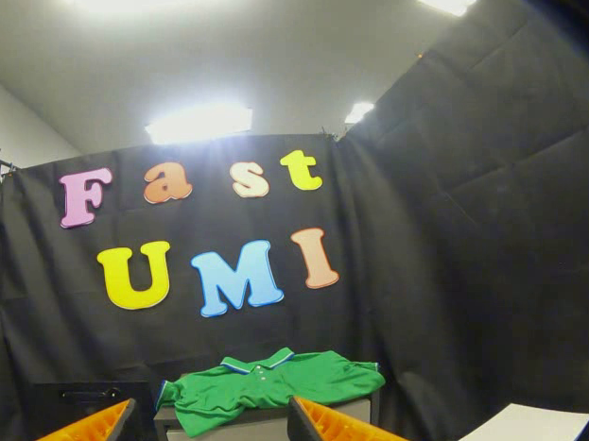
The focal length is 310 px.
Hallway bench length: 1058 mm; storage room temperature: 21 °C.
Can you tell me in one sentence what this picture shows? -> A wrist or gripper camera looks toward a black curtain decorated with large colourful letters, with a green collared shirt lying in front of it and orange gripper fingers at the bottom edge.
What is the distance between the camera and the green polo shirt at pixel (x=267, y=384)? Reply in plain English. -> The distance from the camera to the green polo shirt at pixel (x=267, y=384) is 0.473 meters.
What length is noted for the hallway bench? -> 1058 mm
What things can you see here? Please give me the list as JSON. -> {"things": ["black curtains", "colourful letters", "green collared shirt", "light grey surface under the shirt", "orange gripper fingers", "white flat object at the lower right", "ceiling lights", "ceiling"]}
